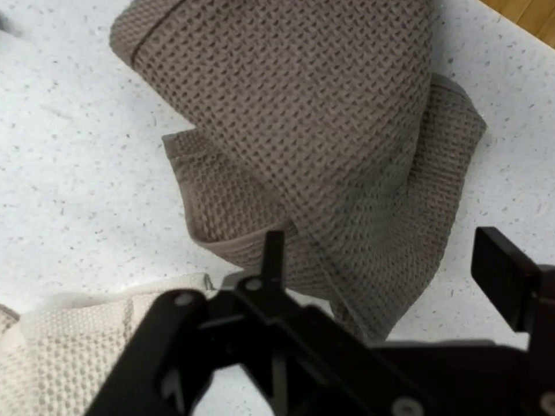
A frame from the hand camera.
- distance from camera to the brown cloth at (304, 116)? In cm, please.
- The camera is 17.8 cm from the brown cloth at (304, 116).
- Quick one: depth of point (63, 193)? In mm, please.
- It's 269 mm away.
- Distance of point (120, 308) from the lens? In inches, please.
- The depth is 10.9 in.
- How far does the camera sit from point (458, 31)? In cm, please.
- 22.2 cm, roughly.
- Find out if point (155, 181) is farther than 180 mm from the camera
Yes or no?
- yes
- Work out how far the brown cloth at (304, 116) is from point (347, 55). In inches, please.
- Just about 1.3 in.
